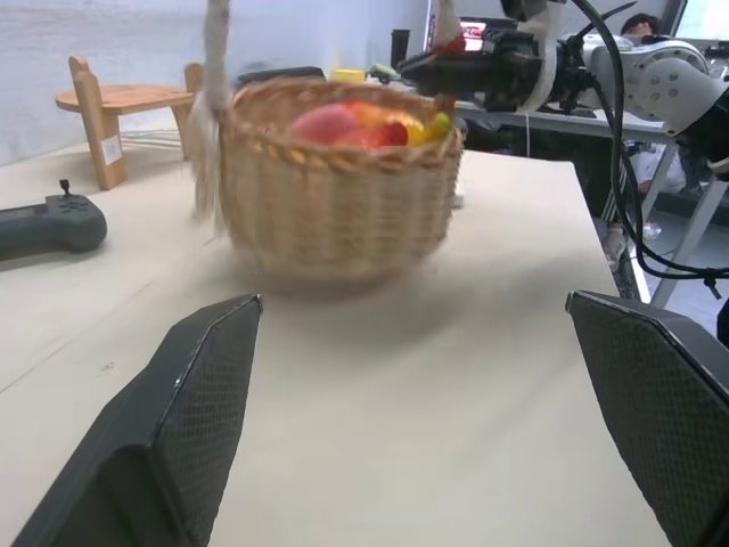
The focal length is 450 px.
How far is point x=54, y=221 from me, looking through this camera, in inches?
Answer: ~16.7 in
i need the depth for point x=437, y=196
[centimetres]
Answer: ~33.8 cm
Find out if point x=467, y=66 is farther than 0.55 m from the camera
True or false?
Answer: false
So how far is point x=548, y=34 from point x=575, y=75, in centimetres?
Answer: ~4.9 cm
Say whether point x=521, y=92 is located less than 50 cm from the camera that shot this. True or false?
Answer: true
